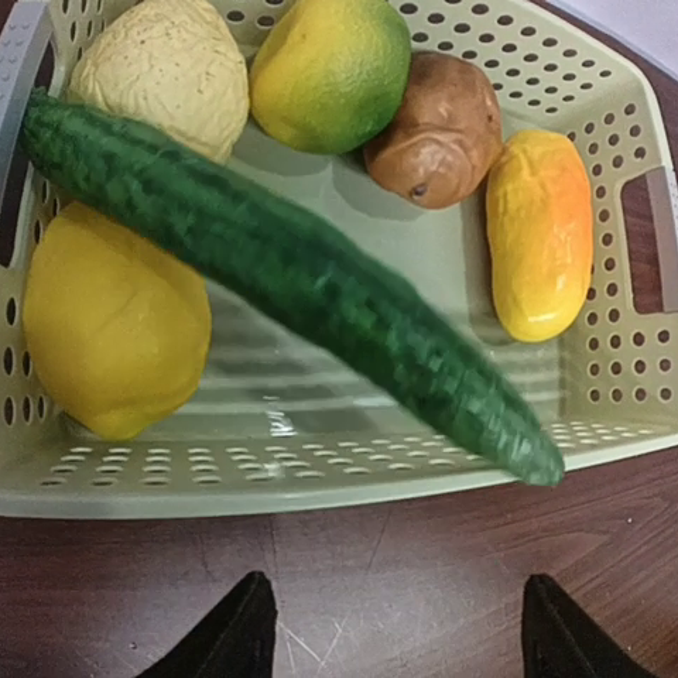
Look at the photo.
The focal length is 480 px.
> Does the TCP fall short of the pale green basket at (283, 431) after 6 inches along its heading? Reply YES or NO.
NO
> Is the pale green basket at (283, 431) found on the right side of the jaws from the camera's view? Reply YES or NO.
NO
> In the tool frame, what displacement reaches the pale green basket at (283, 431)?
1.9 inches left, 1.0 inches down and 4.0 inches forward
